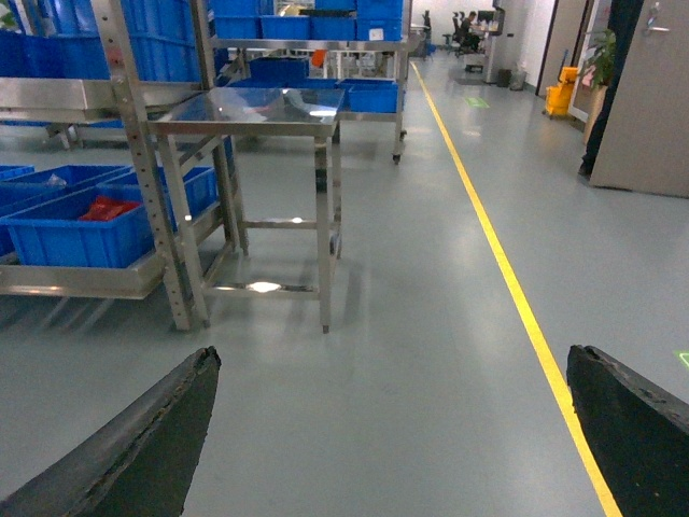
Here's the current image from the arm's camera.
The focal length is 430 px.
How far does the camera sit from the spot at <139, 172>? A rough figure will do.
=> 51 inches
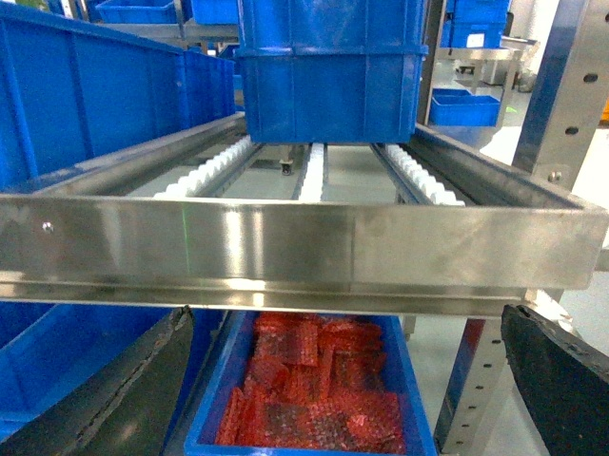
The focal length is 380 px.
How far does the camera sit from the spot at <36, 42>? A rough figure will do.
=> 15 inches
